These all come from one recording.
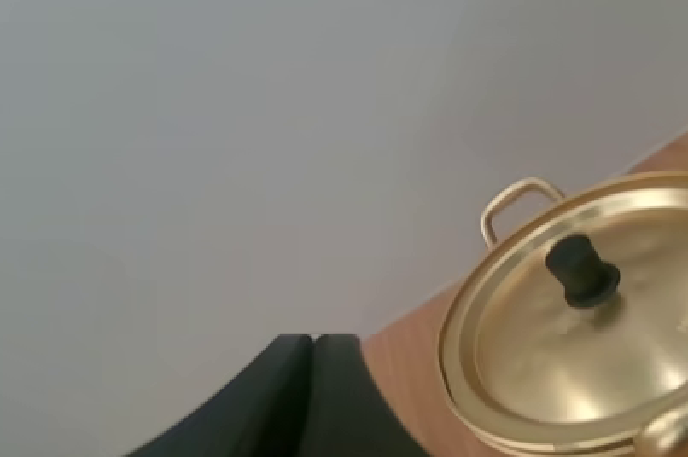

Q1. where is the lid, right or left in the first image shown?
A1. right

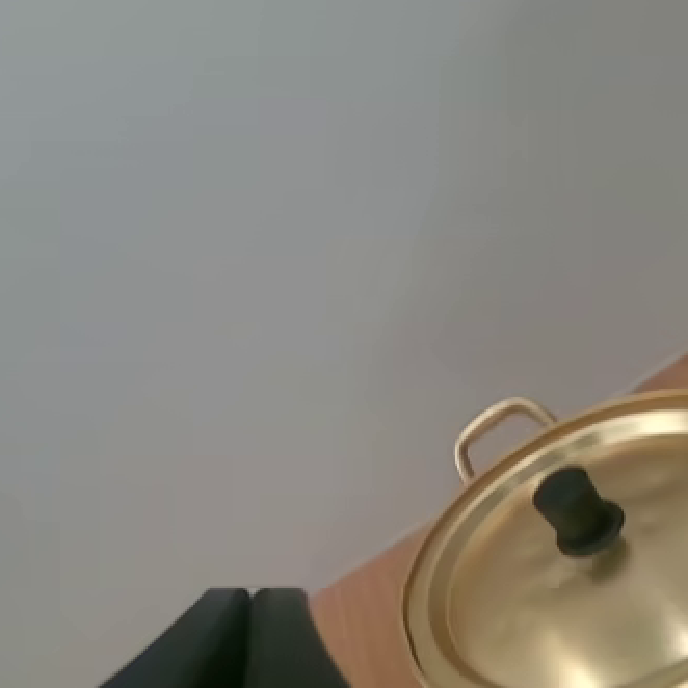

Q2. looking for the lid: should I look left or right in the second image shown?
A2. right

